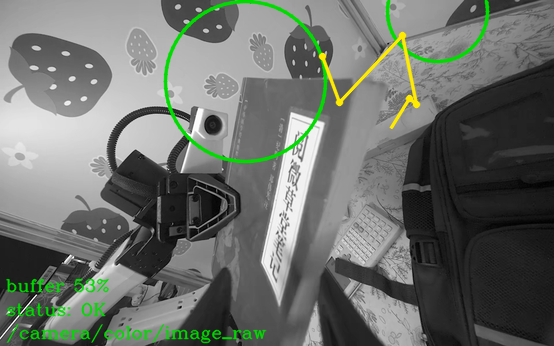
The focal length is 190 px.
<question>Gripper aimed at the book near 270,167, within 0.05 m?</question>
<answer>yes</answer>
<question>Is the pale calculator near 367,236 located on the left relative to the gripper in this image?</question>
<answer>no</answer>
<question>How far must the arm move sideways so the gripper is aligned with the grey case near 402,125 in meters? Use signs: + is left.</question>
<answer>-0.269</answer>
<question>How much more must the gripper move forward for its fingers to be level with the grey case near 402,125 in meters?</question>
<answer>0.330</answer>
